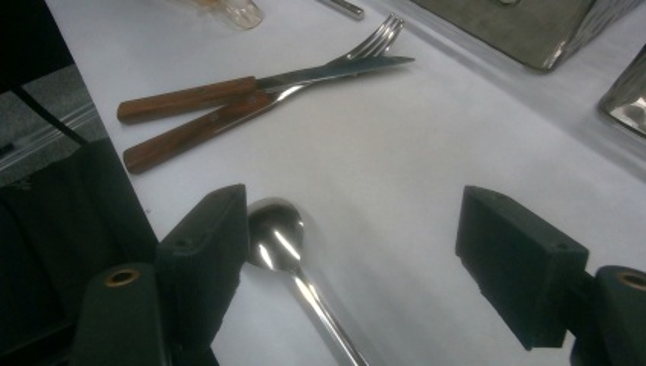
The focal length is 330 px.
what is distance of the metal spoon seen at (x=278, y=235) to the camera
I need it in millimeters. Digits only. 163
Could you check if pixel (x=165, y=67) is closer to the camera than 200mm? no
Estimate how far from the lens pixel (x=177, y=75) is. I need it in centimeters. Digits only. 25.0
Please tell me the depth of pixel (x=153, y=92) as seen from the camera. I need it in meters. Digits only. 0.243
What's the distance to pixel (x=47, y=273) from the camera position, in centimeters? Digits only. 23.1
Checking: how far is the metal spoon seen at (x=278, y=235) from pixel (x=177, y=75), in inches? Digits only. 6.4
